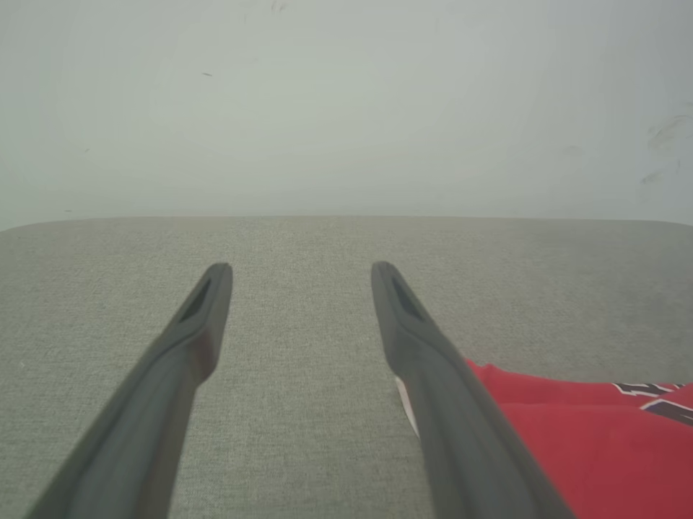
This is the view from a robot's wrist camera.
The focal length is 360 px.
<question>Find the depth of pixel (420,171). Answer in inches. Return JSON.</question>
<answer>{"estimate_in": 25.6}</answer>
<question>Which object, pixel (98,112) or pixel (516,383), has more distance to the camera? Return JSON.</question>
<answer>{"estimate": "pixel (98,112)"}</answer>
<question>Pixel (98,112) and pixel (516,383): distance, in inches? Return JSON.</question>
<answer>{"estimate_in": 25.7}</answer>
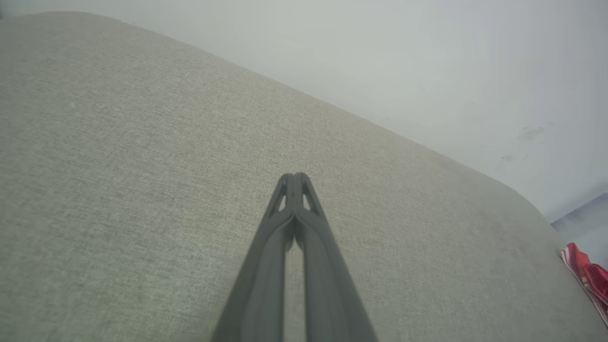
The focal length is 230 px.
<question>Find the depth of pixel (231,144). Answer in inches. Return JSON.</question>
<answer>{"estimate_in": 9.6}</answer>
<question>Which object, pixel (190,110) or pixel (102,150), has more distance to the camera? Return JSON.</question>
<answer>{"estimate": "pixel (190,110)"}</answer>
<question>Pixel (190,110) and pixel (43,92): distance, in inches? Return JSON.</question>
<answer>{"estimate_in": 4.9}</answer>
